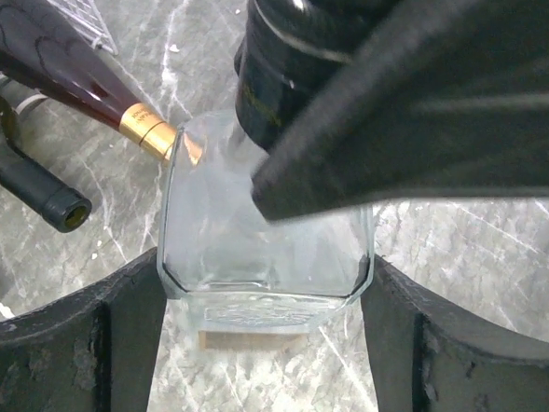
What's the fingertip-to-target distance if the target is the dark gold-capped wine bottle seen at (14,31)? 30.3 centimetres.
